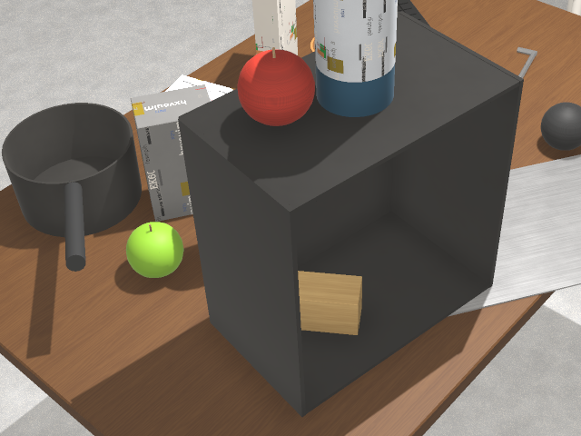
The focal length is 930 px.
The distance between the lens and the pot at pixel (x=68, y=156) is 1.328m.
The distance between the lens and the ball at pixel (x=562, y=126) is 1.260m.
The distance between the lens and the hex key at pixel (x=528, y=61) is 1.456m.
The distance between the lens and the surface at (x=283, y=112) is 0.844m.
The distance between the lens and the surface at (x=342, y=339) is 1.065m.
